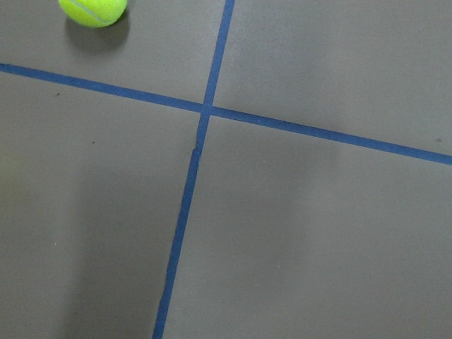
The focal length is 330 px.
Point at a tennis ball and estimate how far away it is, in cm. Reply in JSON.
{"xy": [92, 13], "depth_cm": 31.3}
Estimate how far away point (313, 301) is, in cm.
34.4
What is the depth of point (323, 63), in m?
0.363
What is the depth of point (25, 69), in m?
0.351
